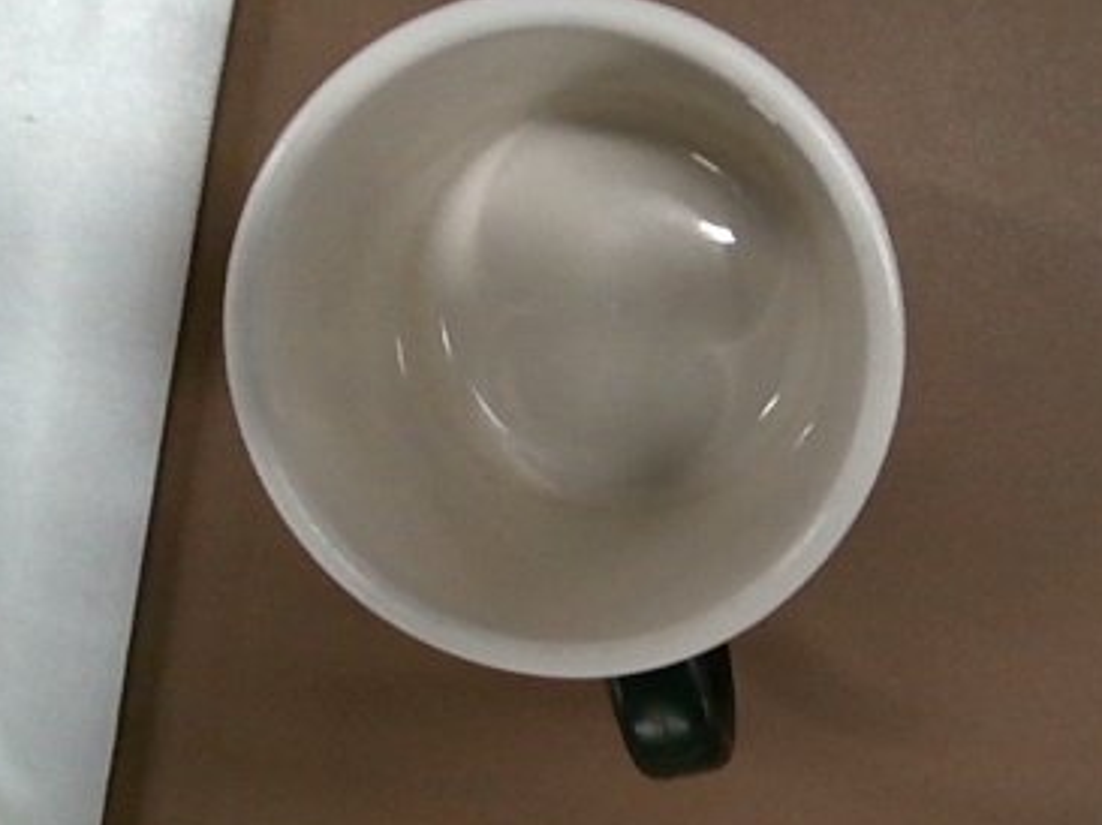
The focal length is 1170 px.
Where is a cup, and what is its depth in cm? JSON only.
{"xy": [570, 341], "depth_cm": 24.5}
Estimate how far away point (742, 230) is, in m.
0.237
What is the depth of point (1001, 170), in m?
0.233
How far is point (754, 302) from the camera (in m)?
0.239
